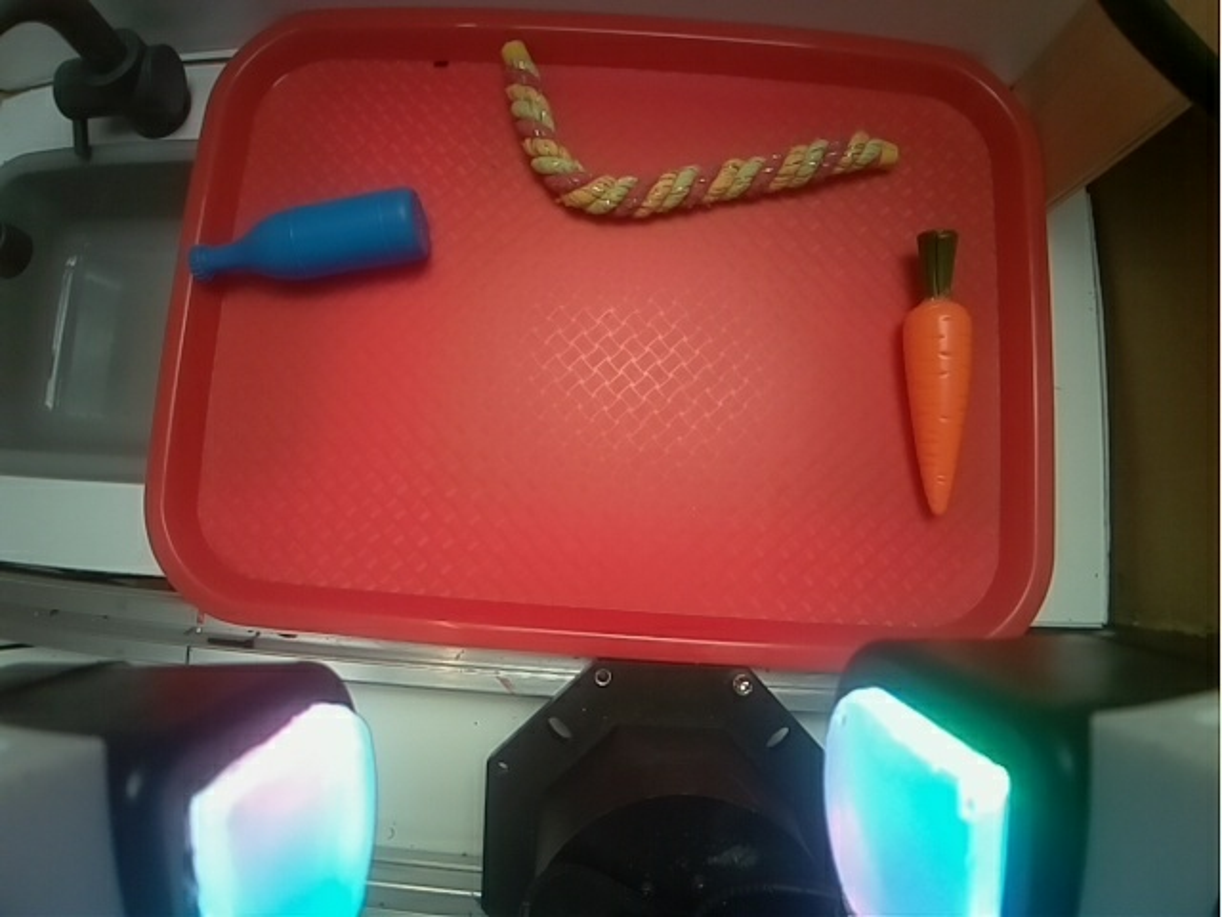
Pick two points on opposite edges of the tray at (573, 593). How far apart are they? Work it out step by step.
Real span ≈ 42.1 cm
Opposite edges: (171, 308), (1048, 365)
Apparent span = √((1048 − 171)² + (365 − 308)²) = 879 px
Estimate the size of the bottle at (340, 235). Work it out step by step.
Real span ≈ 11.5 cm
Opposite edges: (190, 260), (426, 222)
Apparent span = √((426 − 190)² + (260 − 222)²) = 239 px
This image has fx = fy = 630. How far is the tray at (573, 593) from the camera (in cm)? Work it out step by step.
Distance = focal length × real span ÷ apparent span = 630 × 42.1 ÷ 879 = 30.2 cm
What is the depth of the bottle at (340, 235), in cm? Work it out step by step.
Distance = focal length × real span ÷ apparent span = 630 × 11.5 ÷ 239 = 30.3 cm
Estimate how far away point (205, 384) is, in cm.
30.4
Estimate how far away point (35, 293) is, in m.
0.320
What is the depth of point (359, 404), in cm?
30.3
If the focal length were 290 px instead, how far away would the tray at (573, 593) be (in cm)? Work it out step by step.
Distance = focal length × real span ÷ apparent span = 290 × 42.1 ÷ 879 = 13.9 cm
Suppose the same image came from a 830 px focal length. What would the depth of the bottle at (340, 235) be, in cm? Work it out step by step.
Distance = focal length × real span ÷ apparent span = 830 × 11.5 ÷ 239 = 39.9 cm
